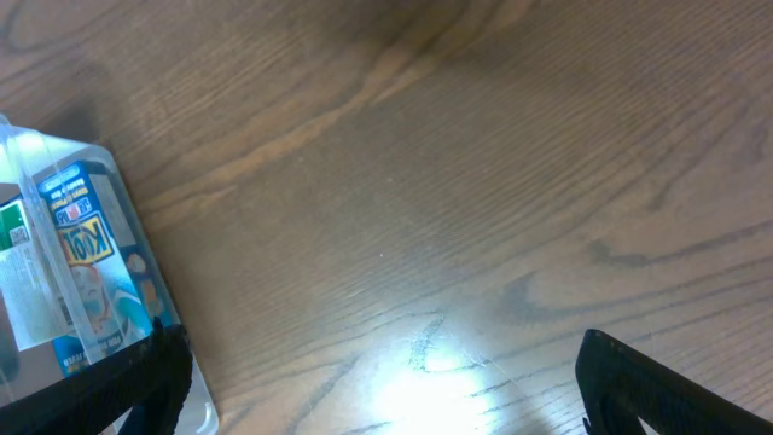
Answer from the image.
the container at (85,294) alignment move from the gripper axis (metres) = left: 0.263, down: 0.133
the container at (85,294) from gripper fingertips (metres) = 0.360
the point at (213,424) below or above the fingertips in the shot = below
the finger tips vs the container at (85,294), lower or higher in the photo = lower
